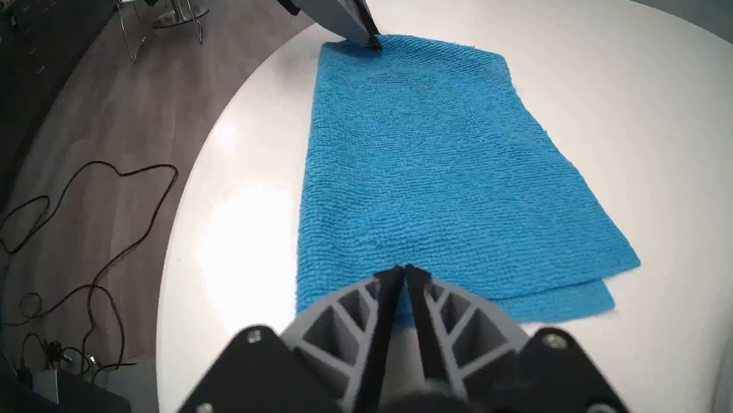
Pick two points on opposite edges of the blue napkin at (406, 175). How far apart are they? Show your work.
Actual size ≈ 14.9 cm
Endpoints: (305, 171), (586, 184)
Size in the image = √((586 − 305)² + (184 − 171)²) = 281 px
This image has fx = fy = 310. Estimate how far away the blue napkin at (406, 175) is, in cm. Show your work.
Distance from the camera = focal length × actual size / size in the image = 310 × 14.9 / 281 = 16.4 cm
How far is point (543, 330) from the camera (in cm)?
7.2
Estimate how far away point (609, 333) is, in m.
0.110
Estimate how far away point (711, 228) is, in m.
0.146
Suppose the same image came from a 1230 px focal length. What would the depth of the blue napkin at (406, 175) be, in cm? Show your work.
Distance from the camera = focal length × actual size / size in the image = 1230 × 14.9 / 281 = 65.2 cm
